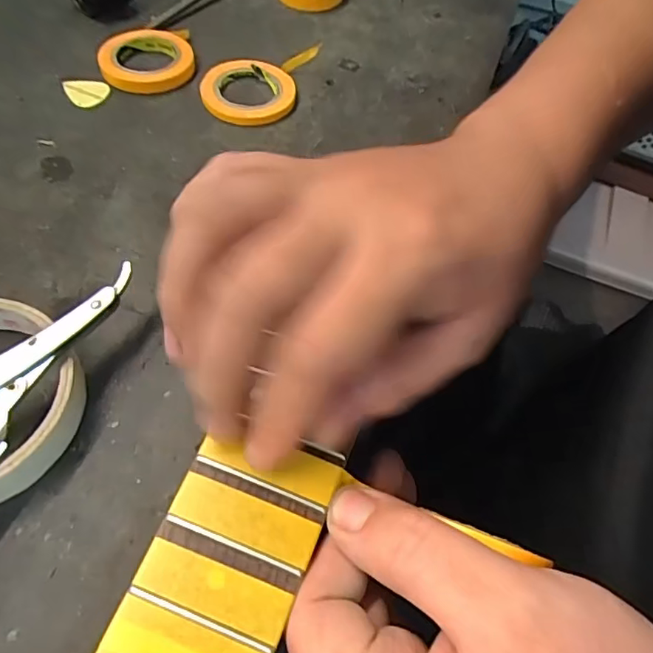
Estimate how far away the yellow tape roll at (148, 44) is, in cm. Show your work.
Edge pixels: (96, 61), (195, 61)
Physical size ≈ 6.4 cm
Apparent size = 195 - 96 = 99 px
Focal length ≈ 530 px
Distance = focal length * physical size / apparent size = 530 * 6.4 / 99 = 34.3 cm
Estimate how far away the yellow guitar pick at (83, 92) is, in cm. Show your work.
Edge pixels: (63, 89), (111, 89)
Physical size ≈ 3.0 cm
Apparent size = 111 - 63 = 48 px
Distance = focal length * physical size / apparent size = 530 * 3.0 / 48 = 33.1 cm
